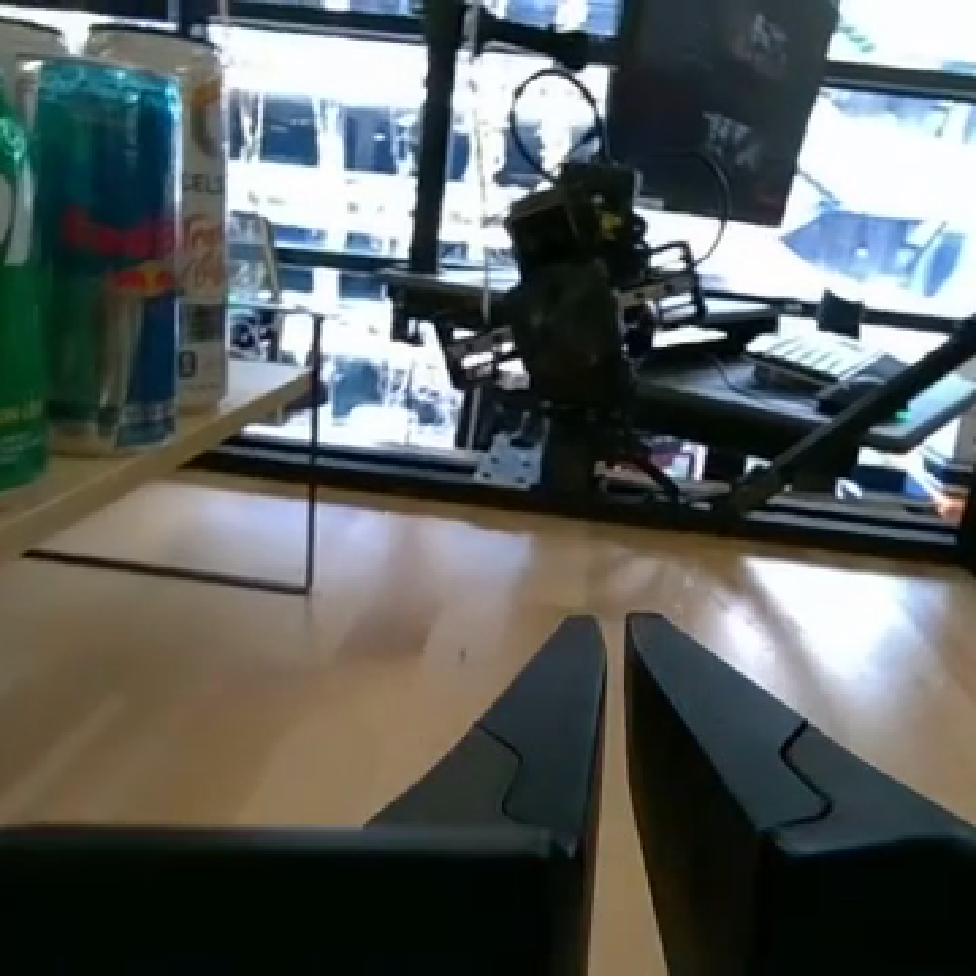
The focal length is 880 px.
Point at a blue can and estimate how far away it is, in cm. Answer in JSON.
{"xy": [101, 107], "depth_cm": 28.8}
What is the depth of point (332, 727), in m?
0.430
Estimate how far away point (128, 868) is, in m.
0.035
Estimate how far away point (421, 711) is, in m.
0.452
